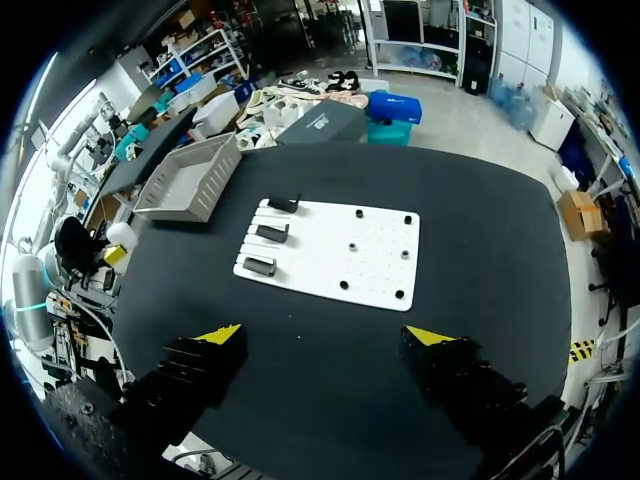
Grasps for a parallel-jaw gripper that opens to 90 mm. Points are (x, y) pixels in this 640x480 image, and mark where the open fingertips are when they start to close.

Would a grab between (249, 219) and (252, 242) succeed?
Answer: No

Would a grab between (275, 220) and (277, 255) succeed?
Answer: Yes

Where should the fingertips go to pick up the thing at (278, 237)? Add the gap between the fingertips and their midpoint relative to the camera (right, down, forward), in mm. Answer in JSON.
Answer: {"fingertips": [[272, 248], [280, 226]], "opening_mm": 42, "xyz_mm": [-81, -24, 353]}

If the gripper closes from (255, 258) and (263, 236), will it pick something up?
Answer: No

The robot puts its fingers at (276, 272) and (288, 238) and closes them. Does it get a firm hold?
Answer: No

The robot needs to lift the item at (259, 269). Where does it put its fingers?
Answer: [[261, 281], [269, 257]]

